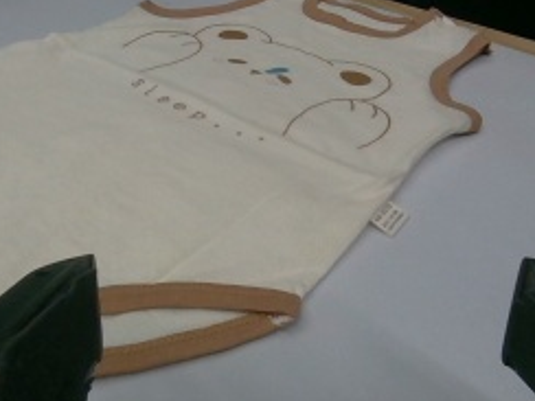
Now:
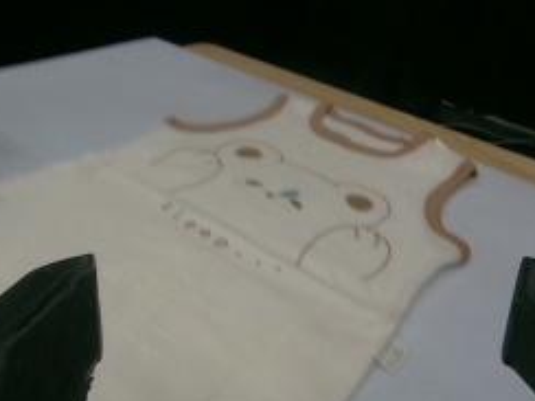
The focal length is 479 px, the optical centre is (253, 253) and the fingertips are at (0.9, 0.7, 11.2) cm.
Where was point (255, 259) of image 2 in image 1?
[235, 130]
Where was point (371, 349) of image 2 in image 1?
[366, 211]
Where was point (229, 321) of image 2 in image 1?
[202, 187]
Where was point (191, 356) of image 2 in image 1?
[158, 220]
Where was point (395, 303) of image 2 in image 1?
[394, 167]
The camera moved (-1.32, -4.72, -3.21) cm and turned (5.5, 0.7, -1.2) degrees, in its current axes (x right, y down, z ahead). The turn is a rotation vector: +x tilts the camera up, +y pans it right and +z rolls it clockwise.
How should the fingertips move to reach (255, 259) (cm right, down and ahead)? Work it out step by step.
Same point in image 1: (235, 130)
Lens distortion: small
With the camera's turn undone = (235, 130) rotated by (-5.5, -0.7, 1.2) degrees = (232, 178)
Parallax in y = 178 - 259 = -81 px
Pixels from centre = 178 - 253 = -75 px
Depth = (focal length * move down - pixels from centre * move ahead) / parallax = (479 * (-4.72) - (-75) * (-3.21)) / (-81) = (-2260.88 - 240.75) / (-81) = -2501.63 / (-81) = 30.9 cm
Right of the camera = (x - centre x) * depth / focal length = (255 - 253) * 30.9 / 479 = 0.1 cm
Down from the camera = (y - centre y) * depth / focal length = (259 - 253) * 30.9 / 479 = 0.4 cm
Offset = (right, down, depth) - fingertips = (0.1, 0.4, 30.9) - (0.9, 0.7, 11.2) = (-0.8, -0.3, 19.7) cm
If I closed now, would that point be between the fingertips? no
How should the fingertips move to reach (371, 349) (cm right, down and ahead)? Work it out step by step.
Same point in image 1: (366, 211)
Lens distortion: small
With the camera's turn undone = (366, 211) rotated by (-5.5, -0.7, 1.2) degrees = (360, 259)
Parallax in y = 259 - 349 = -90 px
Pixels from centre = 259 - 253 = 6 px
Depth = (focal length * move down - pixels from centre * move ahead) / parallax = (479 * (-4.72) - 6 * (-3.21)) / (-90) = (-2260.88 - (-19.26)) / (-90) = -2241.62 / (-90) = 24.9 cm
Right of the camera = (x - centre x) * depth / focal length = (371 - 253) * 24.9 / 479 = 6.1 cm
Down from the camera = (y - centre y) * depth / focal length = (349 - 253) * 24.9 / 479 = 5.0 cm
Offset = (right, down, depth) - fingertips = (6.1, 5.0, 24.9) - (0.9, 0.7, 11.2) = (5.2, 4.3, 13.7) cm
If I closed now, would that point be between the fingertips? no
